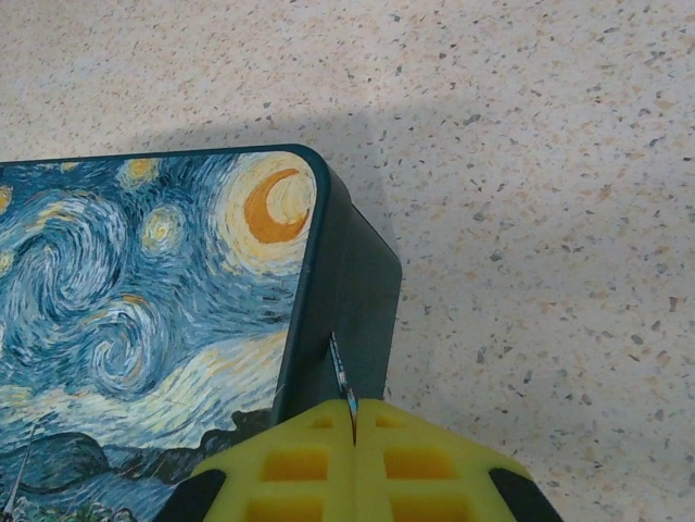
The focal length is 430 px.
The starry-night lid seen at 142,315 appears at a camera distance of 10.9 cm.
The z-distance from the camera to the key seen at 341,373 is 9.8 cm.
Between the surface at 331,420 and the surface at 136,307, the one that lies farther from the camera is the surface at 136,307.
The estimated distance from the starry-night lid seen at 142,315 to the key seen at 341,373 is 5.4 cm.
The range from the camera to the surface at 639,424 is 12.6 cm.
